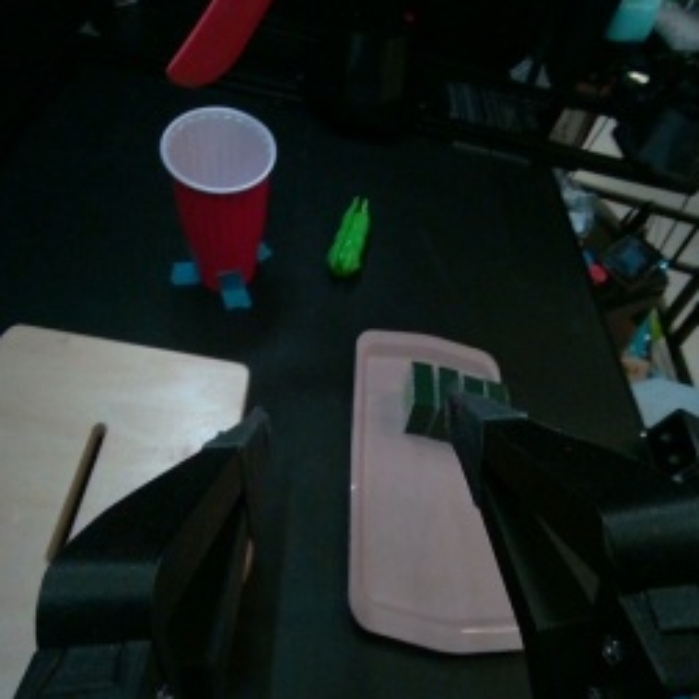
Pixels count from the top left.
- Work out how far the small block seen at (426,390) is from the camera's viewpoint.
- About 392 millimetres.
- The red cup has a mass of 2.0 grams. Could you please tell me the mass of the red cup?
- The red cup has a mass of 2.0 grams.
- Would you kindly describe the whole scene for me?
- Two black gripper fingers reach over a dark table holding a red cup, a bright green object, a light wooden board and a pink tray with a green block on it. Pieces of blue tape are at the base of the cup, and a red object hangs into view at the top. The area to the right of the table looks cluttered.
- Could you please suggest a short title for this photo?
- Gripper Above a Dark Tabletop
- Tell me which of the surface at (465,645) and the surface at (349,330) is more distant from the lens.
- The surface at (349,330).
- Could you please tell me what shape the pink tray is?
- It is a long, roughly rectangular shape with angled or rounded corners.
